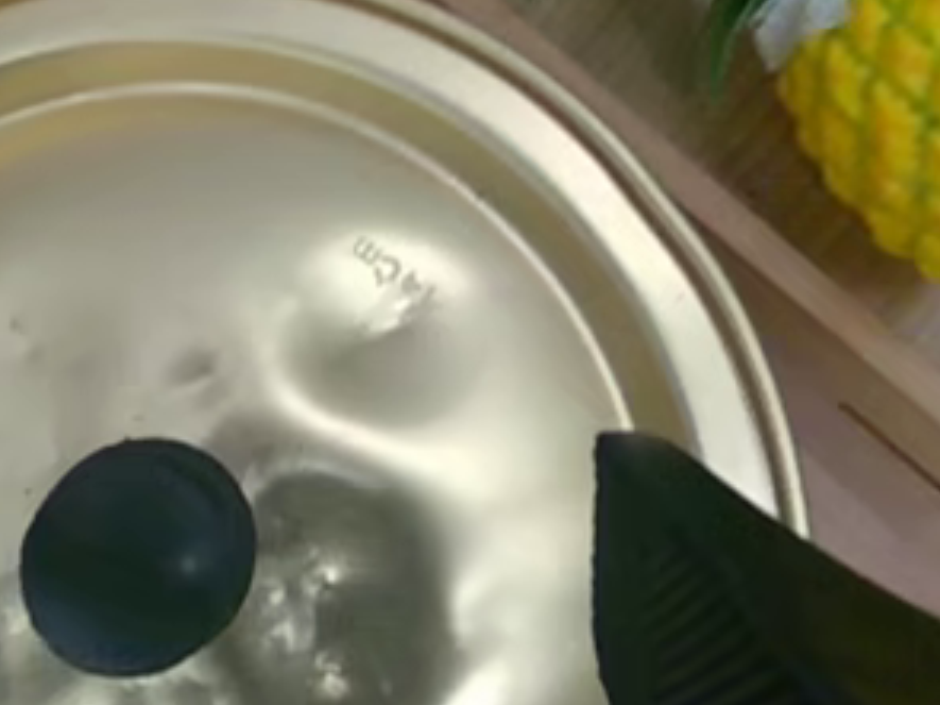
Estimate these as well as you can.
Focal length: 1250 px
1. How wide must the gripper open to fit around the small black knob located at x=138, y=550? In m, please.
Just about 0.027m.
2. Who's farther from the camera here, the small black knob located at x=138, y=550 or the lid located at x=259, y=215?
The lid lies farther out.
